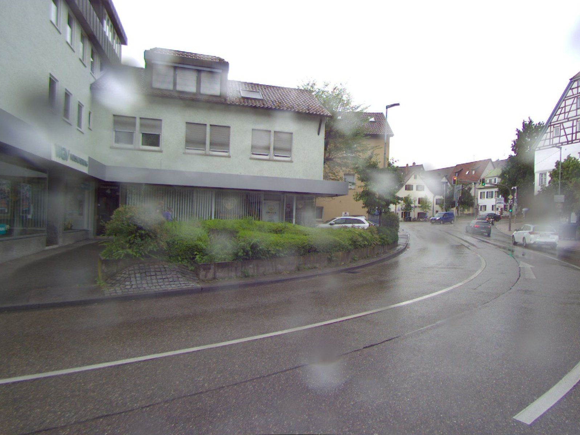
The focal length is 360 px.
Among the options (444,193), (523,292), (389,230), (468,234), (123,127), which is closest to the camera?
(523,292)

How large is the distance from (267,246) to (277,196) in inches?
383

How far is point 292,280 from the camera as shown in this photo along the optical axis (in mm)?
10804

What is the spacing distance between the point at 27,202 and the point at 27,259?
6.71ft

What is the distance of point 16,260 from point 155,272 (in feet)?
14.7

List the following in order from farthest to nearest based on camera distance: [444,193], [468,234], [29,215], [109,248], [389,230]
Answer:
[444,193]
[468,234]
[389,230]
[29,215]
[109,248]

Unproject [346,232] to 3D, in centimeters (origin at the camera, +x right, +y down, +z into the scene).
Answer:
(225, 57, 1408)

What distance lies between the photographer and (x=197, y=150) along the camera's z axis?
702 inches

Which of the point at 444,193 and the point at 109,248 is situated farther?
the point at 444,193

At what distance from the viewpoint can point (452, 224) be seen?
45041mm

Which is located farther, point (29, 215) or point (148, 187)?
point (148, 187)

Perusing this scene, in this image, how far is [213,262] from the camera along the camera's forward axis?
907 cm

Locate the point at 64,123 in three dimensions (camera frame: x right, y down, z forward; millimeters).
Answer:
(-8554, -3455, 13829)

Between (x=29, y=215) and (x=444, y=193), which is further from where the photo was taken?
(x=444, y=193)

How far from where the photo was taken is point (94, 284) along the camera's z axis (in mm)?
7945

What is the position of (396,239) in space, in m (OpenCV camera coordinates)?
(6.19, 1.22, 20.67)

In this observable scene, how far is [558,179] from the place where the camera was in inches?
1439

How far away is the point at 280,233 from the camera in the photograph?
11.3 metres

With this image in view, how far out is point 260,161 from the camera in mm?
18623

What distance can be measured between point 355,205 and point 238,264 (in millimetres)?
23901

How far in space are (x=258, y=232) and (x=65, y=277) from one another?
507 cm

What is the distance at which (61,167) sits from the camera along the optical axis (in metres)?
13.3

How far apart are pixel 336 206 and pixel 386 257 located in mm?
17865
